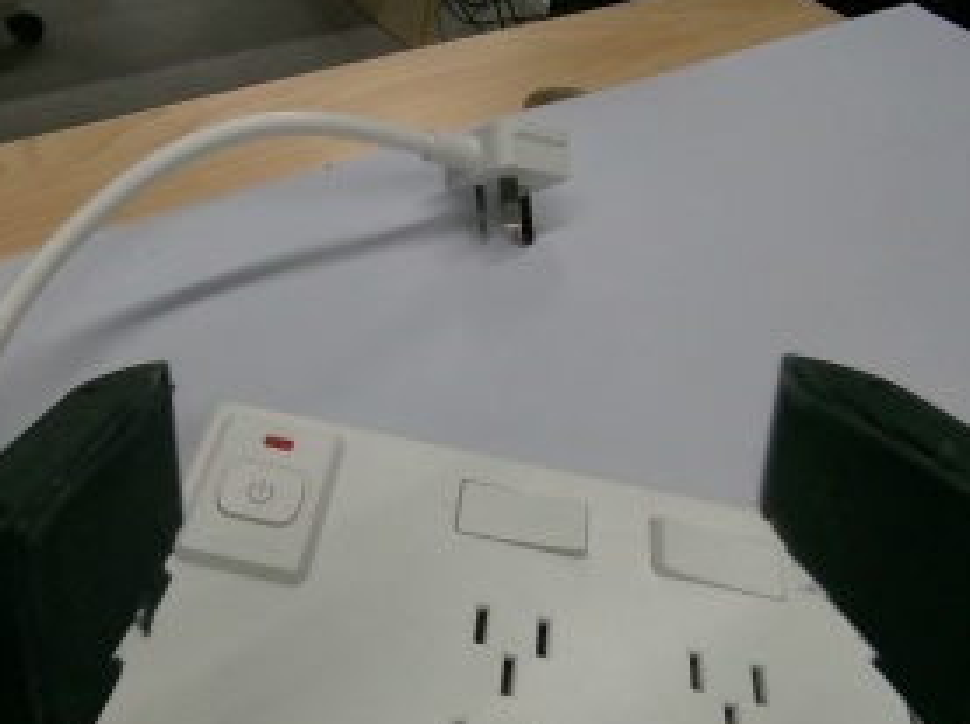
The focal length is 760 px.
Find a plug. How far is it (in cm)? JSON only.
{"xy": [520, 166], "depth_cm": 24.8}
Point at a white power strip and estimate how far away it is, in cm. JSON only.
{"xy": [446, 610], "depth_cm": 15.6}
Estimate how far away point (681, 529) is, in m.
0.171
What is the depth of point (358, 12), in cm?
175.0
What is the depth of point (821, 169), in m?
0.324
